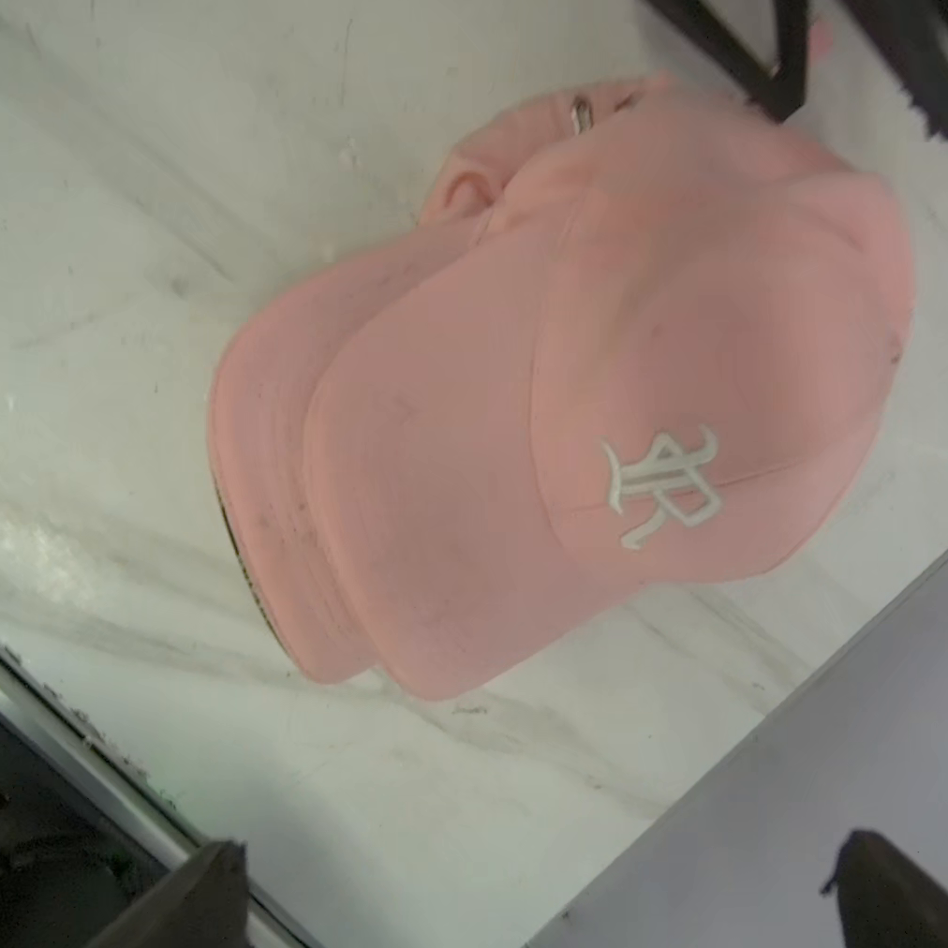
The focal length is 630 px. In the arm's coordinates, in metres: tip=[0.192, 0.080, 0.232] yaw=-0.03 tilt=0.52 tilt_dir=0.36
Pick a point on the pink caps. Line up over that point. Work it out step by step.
Pink caps: at (564, 381)
Where the gripper would land: (348, 566)
Offset right in the image ≈ 0.073 m
Offset up in the image ≈ 0.057 m
Image right, in the arm's axes = (cos(yaw), sin(yaw)) = (cos(-0.03), sin(-0.03)) = (1.000, -0.030)
Image up, in the arm's axes = (-sin(yaw), cos(yaw)) = (0.030, 1.000)
Move = offset right × image right + offset up × image up = 0.073 × (1.000, -0.030) + 0.057 × (0.030, 1.000) = (0.075, 0.055) m
New position = tip + move = (0.192, 0.080) + (0.075, 0.055) = (0.267, 0.135) m
Distance to move = √(0.075² + 0.055²) = 0.093 m
Lined up before moving (within 0.02 m)? 0.093 ≥ 0.02, so no
